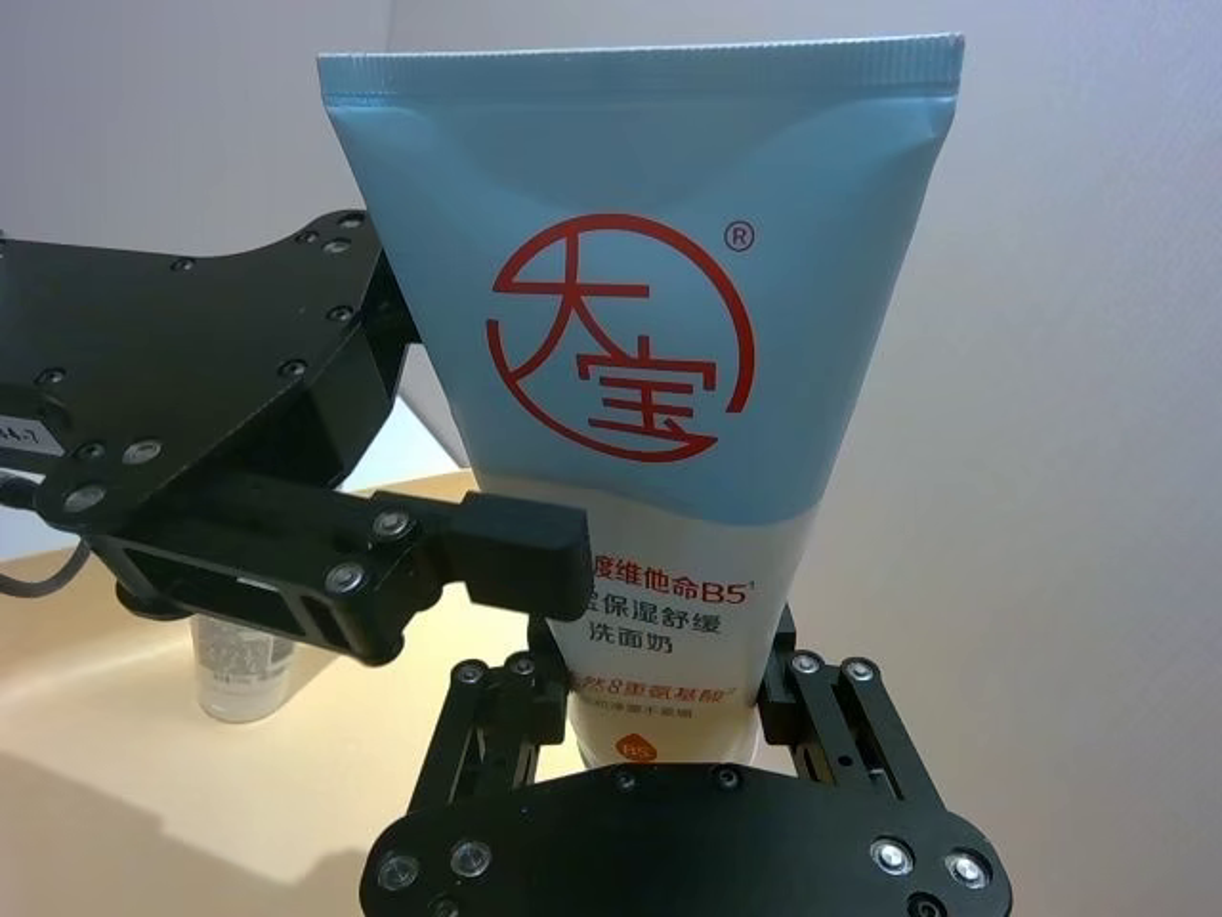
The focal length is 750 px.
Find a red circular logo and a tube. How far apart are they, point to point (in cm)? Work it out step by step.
Red circular logo: pixel (642, 425), depth ~ 11.4 cm
Tube: pixel (646, 243), depth ~ 9.5 cm
Offset in the image plane ~ 2.2 cm
Depth offset = 11.4 - 9.5 = 1.9 cm
Straight-line distance = sqrt(offset in the image plane**2 + depth offset**2) = sqrt(2.2**2 + 1.9**2) = 2.9 cm
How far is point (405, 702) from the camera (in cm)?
45.8
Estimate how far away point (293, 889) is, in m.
0.353
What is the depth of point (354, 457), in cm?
14.0
